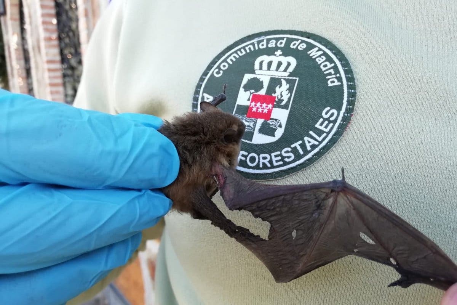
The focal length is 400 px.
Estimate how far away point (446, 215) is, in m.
0.150
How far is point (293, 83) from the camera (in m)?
0.180
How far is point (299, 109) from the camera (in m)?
0.175
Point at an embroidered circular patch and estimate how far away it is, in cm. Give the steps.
Location: (282, 98)
Edges: (243, 38), (319, 158)
Apparent size = √((319 − 243)² + (158 − 38)²) = 142 px
Actual size ≈ 6.3 cm
Distance = focal length × actual size / apparent size = 400 × 6.3 / 142 = 17.7 cm
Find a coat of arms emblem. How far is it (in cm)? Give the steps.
Location: (267, 98)
Edges: (255, 143), (278, 50)
Apparent size = √((278 − 255)² + (143 − 50)²) = 96 px
Actual size ≈ 4.4 cm
Distance = focal length × actual size / apparent size = 400 × 4.4 / 96 = 18.3 cm
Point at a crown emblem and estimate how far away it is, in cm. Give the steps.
Location: (274, 64)
Edges: (254, 65), (296, 63)
Apparent size = √((296 − 254)² + (65 − 63)²) = 42 px
Actual size ≈ 1.9 cm
Distance = focal length × actual size / apparent size = 400 × 1.9 / 42 = 18.1 cm
